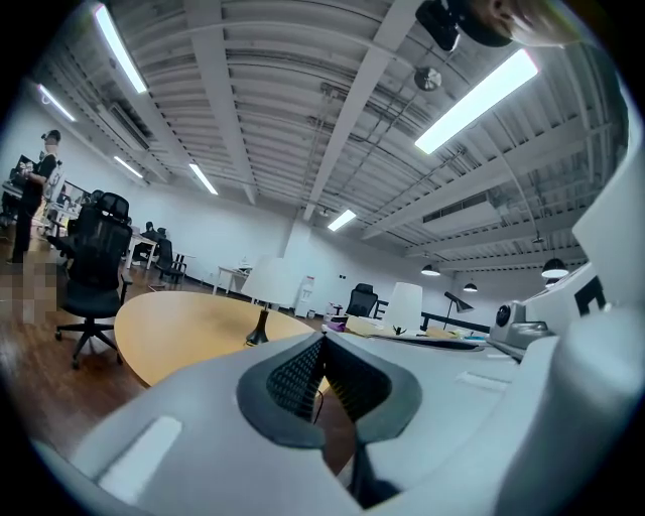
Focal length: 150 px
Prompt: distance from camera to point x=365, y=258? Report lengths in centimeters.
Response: 488.5 cm

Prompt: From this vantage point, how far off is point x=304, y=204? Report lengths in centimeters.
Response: 423.7 cm

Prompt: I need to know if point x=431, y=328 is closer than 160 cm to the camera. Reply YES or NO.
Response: YES

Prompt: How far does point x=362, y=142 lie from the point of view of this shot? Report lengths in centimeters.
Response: 182.2 cm

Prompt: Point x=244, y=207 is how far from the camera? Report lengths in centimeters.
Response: 408.7 cm

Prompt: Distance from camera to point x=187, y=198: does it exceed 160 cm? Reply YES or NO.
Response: YES

